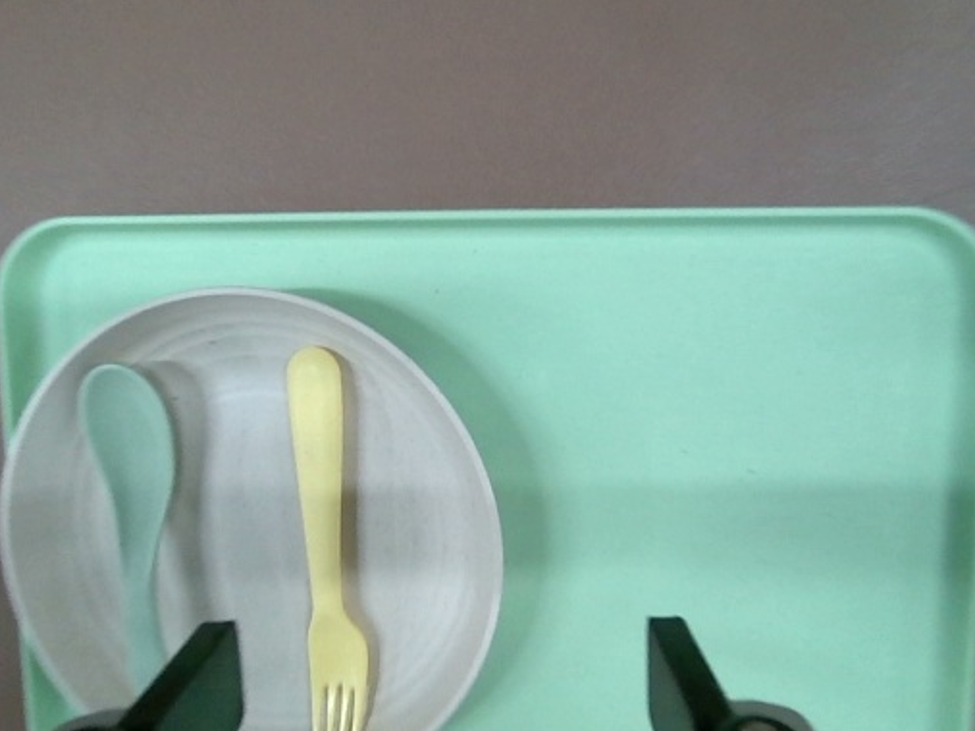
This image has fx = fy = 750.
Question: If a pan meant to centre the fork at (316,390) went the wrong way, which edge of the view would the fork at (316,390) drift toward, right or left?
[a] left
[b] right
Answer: a

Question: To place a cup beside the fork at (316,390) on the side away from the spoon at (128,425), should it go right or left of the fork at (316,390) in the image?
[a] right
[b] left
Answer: a

